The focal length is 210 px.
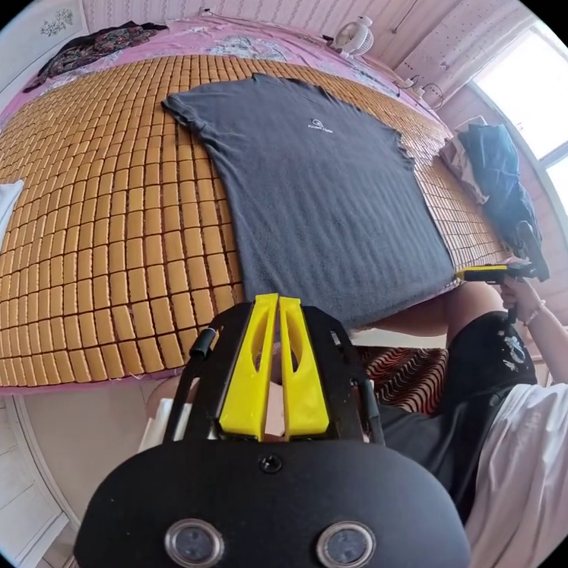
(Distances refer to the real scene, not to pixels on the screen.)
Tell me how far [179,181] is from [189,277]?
0.143m

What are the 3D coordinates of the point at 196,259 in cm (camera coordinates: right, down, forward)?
(-10.2, -2.9, 23.9)

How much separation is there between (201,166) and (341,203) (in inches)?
8.82

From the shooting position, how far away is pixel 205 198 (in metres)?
0.264

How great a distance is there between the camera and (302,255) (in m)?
0.283

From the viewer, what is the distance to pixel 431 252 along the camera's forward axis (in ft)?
1.284

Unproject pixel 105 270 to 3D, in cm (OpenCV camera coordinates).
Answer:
(-21.0, -1.9, 20.0)

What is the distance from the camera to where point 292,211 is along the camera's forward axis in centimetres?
29.8

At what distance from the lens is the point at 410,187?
1.428 ft

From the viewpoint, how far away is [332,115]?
0.438m

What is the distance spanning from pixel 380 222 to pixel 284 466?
0.390m

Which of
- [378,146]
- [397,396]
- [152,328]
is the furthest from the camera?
[378,146]

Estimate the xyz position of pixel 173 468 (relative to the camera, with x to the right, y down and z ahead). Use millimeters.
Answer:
(-29, 48, 39)

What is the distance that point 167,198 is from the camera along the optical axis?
248 mm

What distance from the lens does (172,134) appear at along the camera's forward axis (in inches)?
11.06

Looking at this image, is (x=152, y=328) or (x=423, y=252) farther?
(x=423, y=252)

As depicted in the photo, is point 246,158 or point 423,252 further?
point 423,252

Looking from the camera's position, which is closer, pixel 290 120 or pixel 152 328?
pixel 152 328

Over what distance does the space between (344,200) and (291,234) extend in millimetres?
129

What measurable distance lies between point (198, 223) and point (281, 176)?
152mm

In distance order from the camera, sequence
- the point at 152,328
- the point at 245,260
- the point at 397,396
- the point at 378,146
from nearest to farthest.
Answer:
the point at 152,328
the point at 245,260
the point at 397,396
the point at 378,146

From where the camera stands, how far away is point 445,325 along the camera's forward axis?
0.500 meters

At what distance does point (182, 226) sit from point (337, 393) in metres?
0.255
